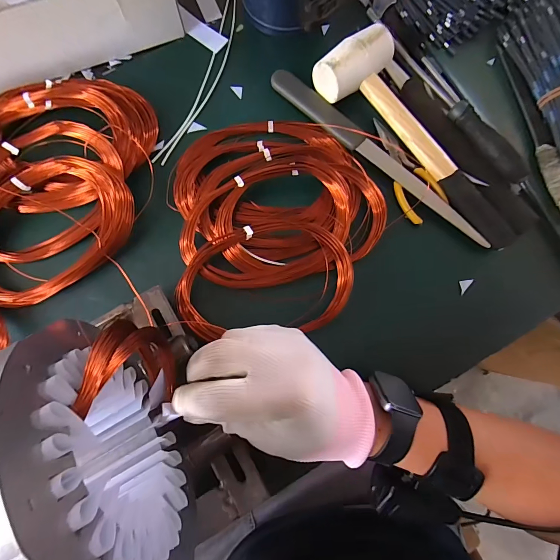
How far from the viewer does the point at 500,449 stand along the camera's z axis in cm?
26.4

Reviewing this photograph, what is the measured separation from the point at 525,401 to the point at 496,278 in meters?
1.056

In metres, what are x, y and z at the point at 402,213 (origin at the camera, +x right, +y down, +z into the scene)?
(0.127, -0.068, 0.327)

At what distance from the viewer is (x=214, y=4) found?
0.368 m

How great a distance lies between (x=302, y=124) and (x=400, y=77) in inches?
4.75

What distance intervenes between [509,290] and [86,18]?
1.585 feet

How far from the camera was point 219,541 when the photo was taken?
41.9 cm

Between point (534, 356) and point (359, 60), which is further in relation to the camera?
point (534, 356)

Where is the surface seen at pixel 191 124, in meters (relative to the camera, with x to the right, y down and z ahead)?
(-0.095, -0.166, 0.340)

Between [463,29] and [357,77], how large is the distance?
0.151m

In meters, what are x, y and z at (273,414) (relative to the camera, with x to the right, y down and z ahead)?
(-0.004, 0.079, 0.186)

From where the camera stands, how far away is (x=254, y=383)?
19.0 cm

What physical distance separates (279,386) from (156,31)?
0.391 m

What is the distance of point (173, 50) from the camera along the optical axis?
1.175ft

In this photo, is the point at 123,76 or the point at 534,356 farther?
the point at 534,356

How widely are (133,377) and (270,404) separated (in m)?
0.097

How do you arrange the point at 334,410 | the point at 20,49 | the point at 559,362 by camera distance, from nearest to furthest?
the point at 334,410 < the point at 20,49 < the point at 559,362

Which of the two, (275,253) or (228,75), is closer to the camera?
(275,253)

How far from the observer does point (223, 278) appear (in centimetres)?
30.5

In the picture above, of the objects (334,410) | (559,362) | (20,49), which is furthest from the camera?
(559,362)

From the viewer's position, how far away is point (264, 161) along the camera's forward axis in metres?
0.320

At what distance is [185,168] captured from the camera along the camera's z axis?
323 mm

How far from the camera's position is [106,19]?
313 mm
